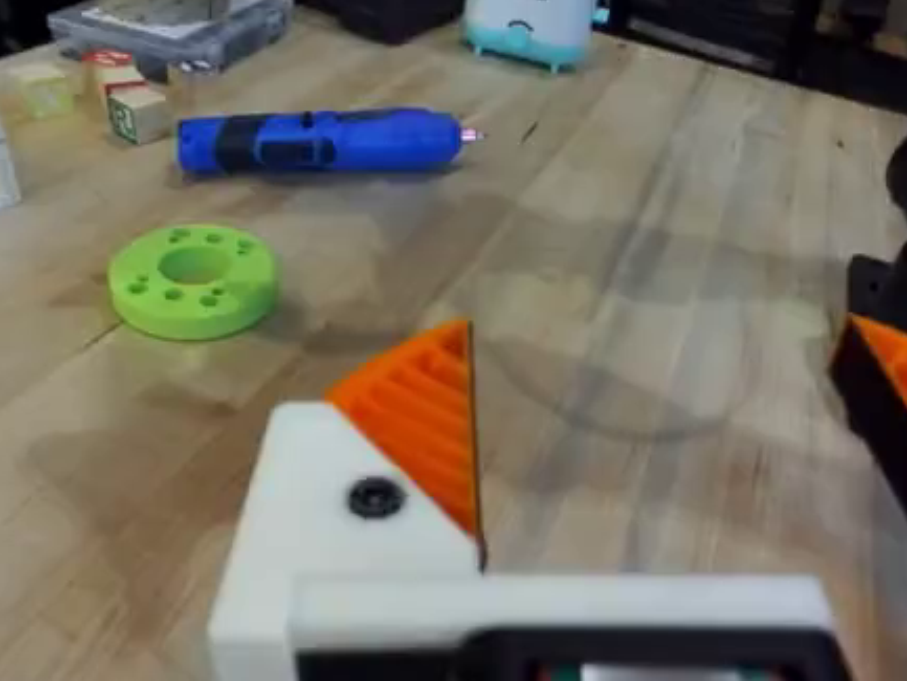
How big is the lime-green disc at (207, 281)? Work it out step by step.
Real span ≈ 8.6 cm
Opposite edges: (109, 281), (277, 281)
Apparent span = 277 − 109 = 168 px
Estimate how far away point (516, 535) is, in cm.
33.6
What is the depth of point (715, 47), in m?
1.759
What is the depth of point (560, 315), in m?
0.469
